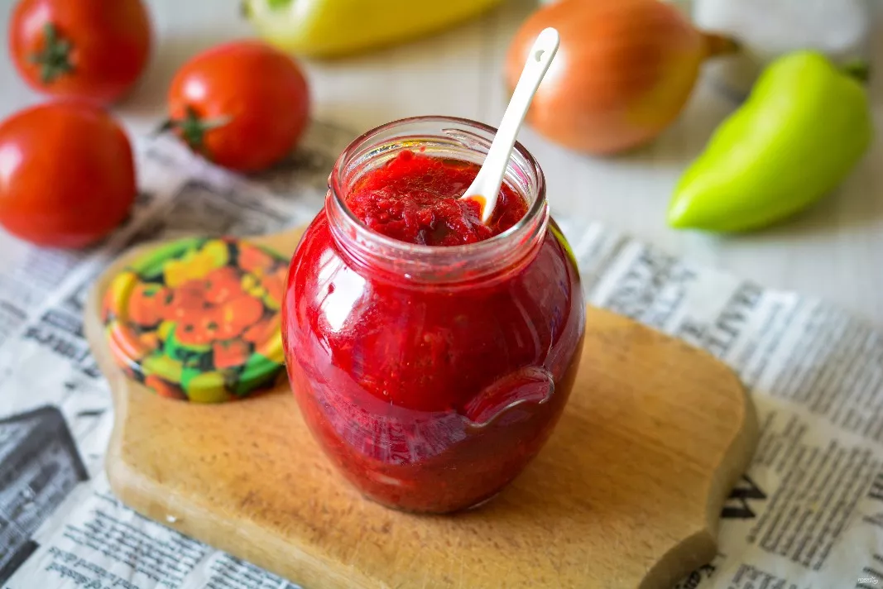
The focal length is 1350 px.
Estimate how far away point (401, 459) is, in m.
0.435
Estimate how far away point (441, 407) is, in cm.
41.3
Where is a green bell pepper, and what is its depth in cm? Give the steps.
Position in the image: (776, 147)
Endpoints: (675, 227), (856, 80)
Size in pixels = √((856 − 675)² + (227 − 80)²) = 233 px
Real size ≈ 10.1 cm
Distance from the camera = focal length × real size ÷ size in pixels = 1350 × 10.1 ÷ 233 = 58.5 cm
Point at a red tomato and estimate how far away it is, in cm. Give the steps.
Position in the image: (240, 104)
Endpoints: (170, 101), (307, 107)
Size in pixels = √((307 − 170)² + (107 − 101)²) = 137 px
Real size ≈ 6.1 cm
Distance from the camera = focal length × real size ÷ size in pixels = 1350 × 6.1 ÷ 137 = 60.1 cm
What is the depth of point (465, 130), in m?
0.446
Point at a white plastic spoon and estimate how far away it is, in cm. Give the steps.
Position in the image: (511, 123)
Endpoints: (482, 221), (552, 28)
Size in pixels = √((552 − 482)² + (221 − 28)²) = 205 px
Real size ≈ 6.4 cm
Distance from the camera = focal length × real size ÷ size in pixels = 1350 × 6.4 ÷ 205 = 42.1 cm
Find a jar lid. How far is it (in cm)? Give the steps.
Position in the image: (199, 318)
Endpoints: (105, 328), (278, 310)
Size in pixels = √((278 − 105)² + (328 − 310)²) = 174 px
Real size ≈ 6.7 cm
Distance from the camera = focal length × real size ÷ size in pixels = 1350 × 6.7 ÷ 174 = 52.0 cm
